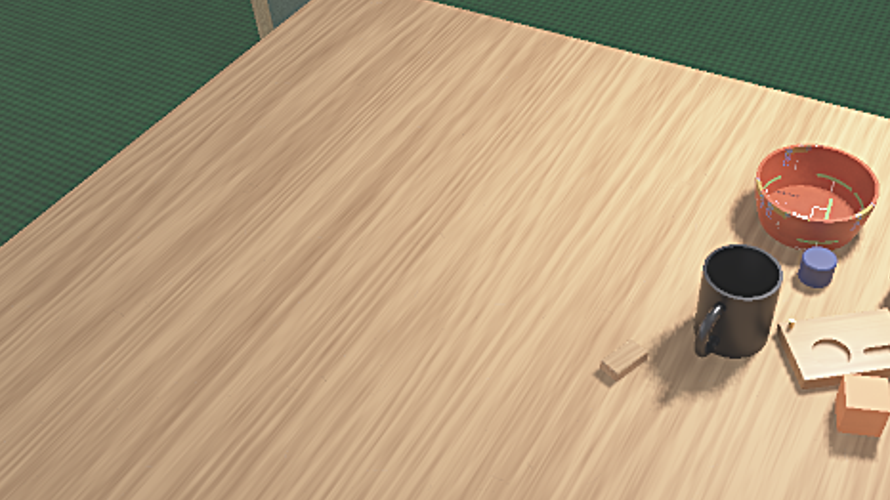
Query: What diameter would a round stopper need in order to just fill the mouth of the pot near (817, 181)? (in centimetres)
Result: Around 11 cm
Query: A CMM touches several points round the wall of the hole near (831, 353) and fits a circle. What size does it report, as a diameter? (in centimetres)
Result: Around 3 cm
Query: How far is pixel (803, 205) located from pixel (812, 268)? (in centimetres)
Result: Around 12 cm
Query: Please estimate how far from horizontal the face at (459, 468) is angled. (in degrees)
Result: Around 0 degrees
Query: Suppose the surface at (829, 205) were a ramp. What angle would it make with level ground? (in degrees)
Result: Around 1 degree
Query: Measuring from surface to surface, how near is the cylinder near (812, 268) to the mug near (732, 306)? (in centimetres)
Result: Around 6 cm
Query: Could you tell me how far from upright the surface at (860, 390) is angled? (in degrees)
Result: Around 90 degrees
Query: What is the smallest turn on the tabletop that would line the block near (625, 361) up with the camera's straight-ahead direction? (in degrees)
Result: Around 56 degrees
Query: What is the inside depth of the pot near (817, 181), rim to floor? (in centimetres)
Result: Around 5 cm
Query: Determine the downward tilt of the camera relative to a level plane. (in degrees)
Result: Around 44 degrees
